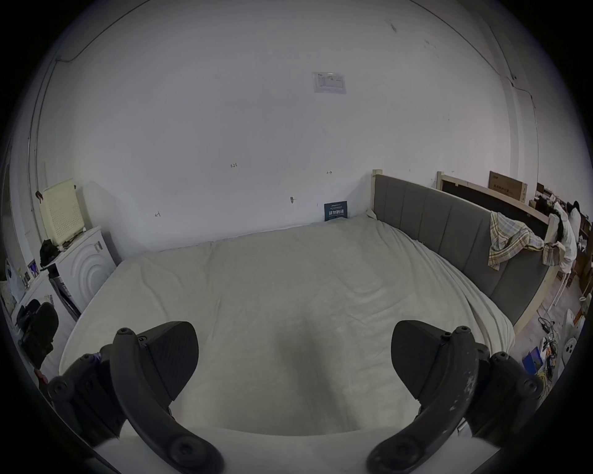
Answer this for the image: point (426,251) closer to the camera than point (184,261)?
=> Yes
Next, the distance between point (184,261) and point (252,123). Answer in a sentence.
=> The segment joining point (184,261) and point (252,123) has a length of 90.7cm.
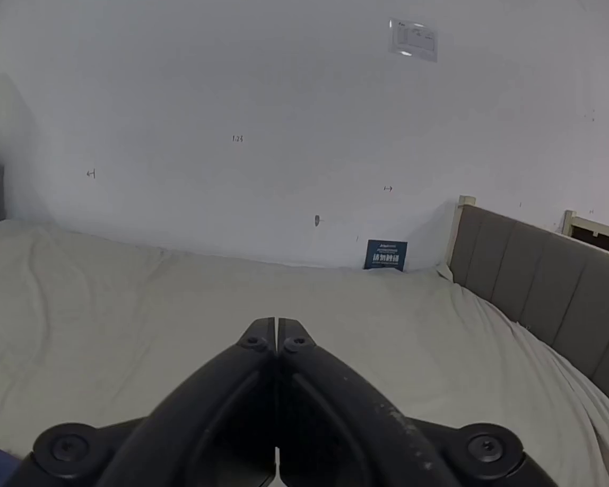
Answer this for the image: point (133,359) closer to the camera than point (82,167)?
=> Yes
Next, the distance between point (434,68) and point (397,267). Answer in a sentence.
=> The segment joining point (434,68) and point (397,267) has a length of 85.6cm.
